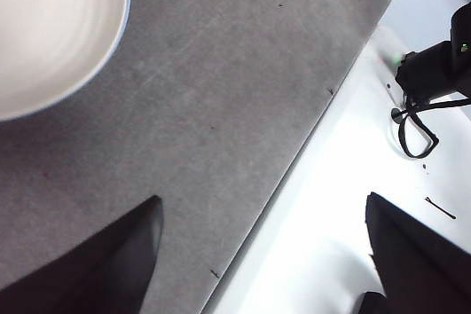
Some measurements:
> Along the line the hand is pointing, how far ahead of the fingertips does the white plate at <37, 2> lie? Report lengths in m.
about 0.18 m
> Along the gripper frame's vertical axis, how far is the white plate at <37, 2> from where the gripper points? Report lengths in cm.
4 cm up
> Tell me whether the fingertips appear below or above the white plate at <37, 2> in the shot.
below
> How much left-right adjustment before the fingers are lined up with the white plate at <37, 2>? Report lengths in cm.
16 cm left
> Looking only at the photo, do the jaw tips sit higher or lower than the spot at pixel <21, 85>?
lower
